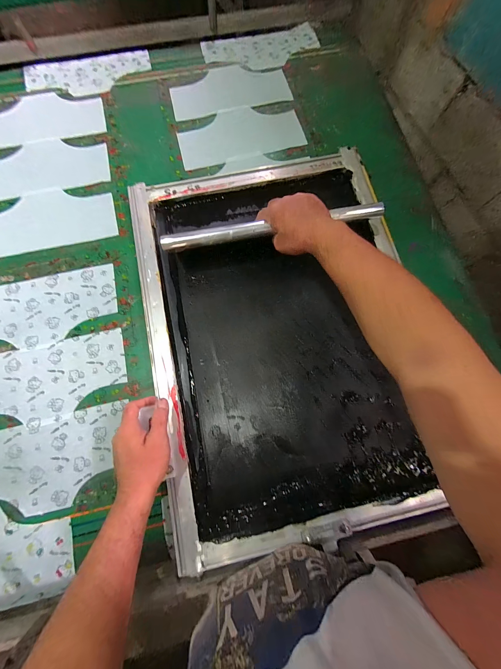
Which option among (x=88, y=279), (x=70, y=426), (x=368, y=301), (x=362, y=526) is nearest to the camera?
(x=368, y=301)

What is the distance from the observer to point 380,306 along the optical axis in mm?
303

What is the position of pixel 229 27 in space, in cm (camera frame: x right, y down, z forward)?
(-6.2, -91.8, 72.0)

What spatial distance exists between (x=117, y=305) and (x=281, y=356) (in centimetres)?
35.5

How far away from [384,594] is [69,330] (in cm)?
60.2

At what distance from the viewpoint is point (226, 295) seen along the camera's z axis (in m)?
0.51

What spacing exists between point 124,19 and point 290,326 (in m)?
0.97

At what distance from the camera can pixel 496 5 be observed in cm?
78.2

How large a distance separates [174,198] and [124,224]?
0.13m

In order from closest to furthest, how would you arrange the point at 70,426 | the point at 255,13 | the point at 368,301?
the point at 368,301, the point at 70,426, the point at 255,13

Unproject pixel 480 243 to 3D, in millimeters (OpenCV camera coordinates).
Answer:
(1026, -406, 1074)

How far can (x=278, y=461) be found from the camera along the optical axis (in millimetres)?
436

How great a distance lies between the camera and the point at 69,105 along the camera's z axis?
619 millimetres

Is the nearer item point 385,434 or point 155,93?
point 385,434

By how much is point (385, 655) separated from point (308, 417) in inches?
11.82

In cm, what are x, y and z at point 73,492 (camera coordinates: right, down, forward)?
(-31.3, 27.9, 42.5)

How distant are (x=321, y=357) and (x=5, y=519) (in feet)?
2.09

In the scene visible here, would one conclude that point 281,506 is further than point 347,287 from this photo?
Yes

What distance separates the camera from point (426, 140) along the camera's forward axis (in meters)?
1.15

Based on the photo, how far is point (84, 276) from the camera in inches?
20.32

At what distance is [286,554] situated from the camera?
35.5 cm

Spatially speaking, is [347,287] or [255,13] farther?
[255,13]

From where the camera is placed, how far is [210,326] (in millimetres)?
495
